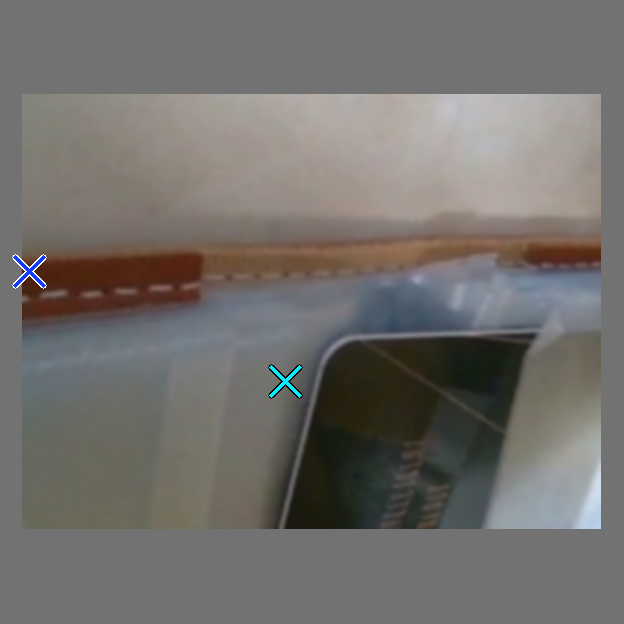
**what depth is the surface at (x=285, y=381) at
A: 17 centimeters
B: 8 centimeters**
B

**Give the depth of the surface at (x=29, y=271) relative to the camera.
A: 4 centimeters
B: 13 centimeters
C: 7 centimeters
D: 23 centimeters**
C

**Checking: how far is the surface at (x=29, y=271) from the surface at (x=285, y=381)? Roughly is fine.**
3 centimeters.

